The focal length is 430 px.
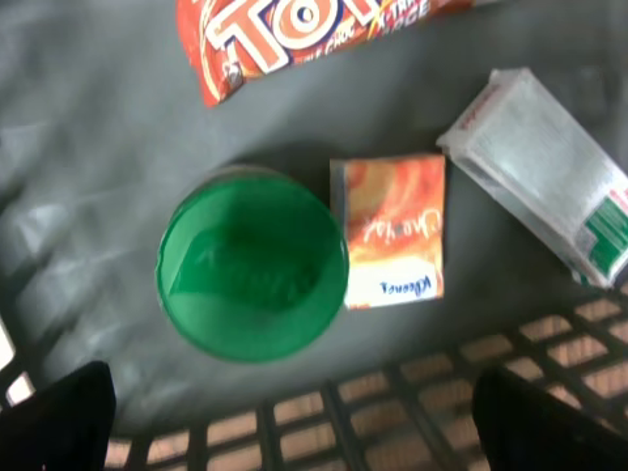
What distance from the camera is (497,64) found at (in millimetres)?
231

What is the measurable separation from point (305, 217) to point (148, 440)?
0.554 feet

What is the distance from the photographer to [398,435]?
0.657 ft

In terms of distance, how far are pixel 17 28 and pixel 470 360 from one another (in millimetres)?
278

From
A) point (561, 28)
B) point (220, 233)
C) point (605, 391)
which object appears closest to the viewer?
point (220, 233)

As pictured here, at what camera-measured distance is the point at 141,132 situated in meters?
0.204

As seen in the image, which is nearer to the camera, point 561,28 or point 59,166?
point 59,166

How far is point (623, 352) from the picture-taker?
217 millimetres

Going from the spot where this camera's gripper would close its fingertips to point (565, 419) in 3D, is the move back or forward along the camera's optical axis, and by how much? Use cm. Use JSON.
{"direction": "back", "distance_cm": 2.6}

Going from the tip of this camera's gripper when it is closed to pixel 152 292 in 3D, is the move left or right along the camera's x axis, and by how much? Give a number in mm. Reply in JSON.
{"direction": "left", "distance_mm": 80}

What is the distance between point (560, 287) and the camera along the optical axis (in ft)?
0.864

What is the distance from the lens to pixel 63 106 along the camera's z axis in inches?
7.68

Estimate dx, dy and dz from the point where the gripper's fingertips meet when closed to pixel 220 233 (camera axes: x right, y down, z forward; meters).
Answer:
(-0.023, -0.034, 0.035)

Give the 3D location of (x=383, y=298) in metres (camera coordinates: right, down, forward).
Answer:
(0.035, 0.032, 0.220)

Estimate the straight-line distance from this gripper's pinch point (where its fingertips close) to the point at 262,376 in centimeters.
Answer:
15.3

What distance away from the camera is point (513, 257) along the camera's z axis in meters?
0.256

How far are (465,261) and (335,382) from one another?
10.2 centimetres

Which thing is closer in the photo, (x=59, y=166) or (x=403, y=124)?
(x=59, y=166)

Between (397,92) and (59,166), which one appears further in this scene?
(397,92)

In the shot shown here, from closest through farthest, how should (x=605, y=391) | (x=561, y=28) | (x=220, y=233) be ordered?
(x=220, y=233) → (x=605, y=391) → (x=561, y=28)

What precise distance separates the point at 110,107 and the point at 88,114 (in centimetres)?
1.1

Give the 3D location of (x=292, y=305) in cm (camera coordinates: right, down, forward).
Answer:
(-0.7, 2.3, 13.8)

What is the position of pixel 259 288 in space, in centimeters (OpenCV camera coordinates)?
(-1.7, 1.7, 13.4)

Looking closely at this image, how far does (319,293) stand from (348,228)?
0.074 metres

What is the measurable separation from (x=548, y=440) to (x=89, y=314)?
215 millimetres

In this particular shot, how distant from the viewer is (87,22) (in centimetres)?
19.0

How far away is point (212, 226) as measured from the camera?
130mm
